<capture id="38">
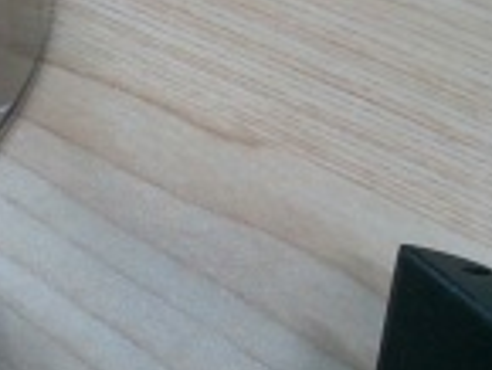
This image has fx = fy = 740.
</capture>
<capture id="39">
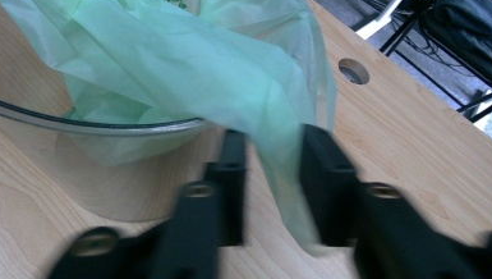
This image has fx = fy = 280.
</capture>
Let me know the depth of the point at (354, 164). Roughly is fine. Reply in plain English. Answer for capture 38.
The estimated depth of the point at (354, 164) from the camera is 13 cm.
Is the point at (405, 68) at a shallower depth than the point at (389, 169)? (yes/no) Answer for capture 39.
No
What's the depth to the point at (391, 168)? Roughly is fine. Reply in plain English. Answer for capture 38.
The point at (391, 168) has a depth from the camera of 13 cm.
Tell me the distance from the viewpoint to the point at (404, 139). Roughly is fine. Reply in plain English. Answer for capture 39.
The distance between the lens and the point at (404, 139) is 35 cm.
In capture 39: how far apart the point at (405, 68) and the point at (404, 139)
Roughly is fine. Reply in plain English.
The real-world distance between the point at (405, 68) and the point at (404, 139) is approximately 140 cm.
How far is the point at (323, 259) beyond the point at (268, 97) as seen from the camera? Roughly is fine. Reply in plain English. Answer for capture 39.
The point at (323, 259) is farther from the camera than the point at (268, 97) by 15 cm.
